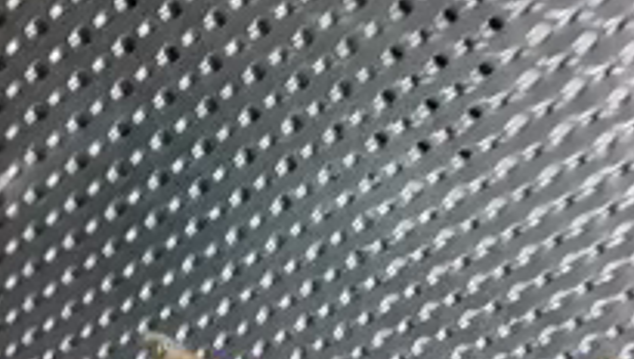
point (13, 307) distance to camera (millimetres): 490
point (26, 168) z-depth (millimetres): 461
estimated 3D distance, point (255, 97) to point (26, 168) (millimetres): 120
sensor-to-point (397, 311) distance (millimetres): 455
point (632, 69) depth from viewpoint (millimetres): 396
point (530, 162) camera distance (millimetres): 417
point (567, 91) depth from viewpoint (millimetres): 407
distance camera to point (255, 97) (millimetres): 429
